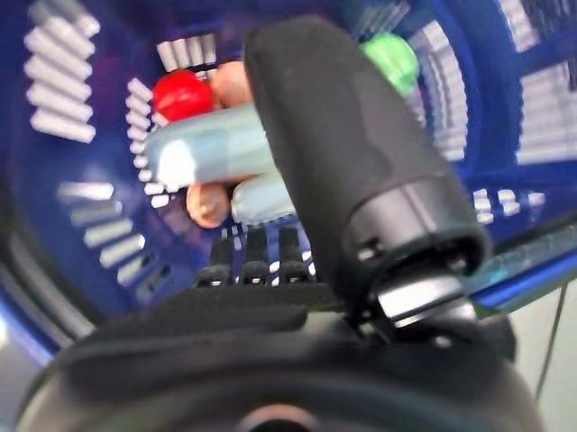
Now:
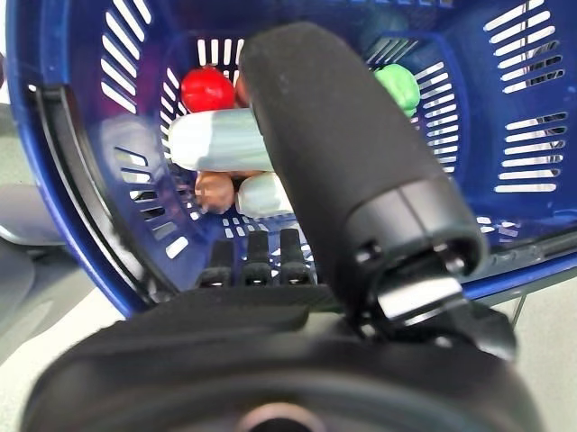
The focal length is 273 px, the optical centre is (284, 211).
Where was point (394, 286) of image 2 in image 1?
on the gripper
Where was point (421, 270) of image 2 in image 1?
on the gripper
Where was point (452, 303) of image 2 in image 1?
on the gripper
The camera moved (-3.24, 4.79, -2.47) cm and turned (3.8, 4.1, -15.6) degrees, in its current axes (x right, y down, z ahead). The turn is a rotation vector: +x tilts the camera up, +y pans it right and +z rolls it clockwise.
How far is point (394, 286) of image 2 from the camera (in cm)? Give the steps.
Same point in image 1: it moves with the camera, so can't triangulate
Depth by eye ~ 5.8 cm
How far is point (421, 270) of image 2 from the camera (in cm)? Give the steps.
Same point in image 1: it moves with the camera, so can't triangulate
Depth by eye ~ 5.8 cm
